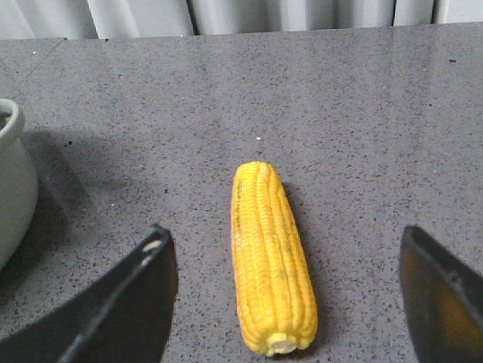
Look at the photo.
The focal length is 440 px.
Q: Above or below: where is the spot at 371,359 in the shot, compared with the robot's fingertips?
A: below
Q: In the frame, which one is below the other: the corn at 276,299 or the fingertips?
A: the corn at 276,299
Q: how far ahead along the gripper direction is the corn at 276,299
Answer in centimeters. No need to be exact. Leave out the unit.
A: 12
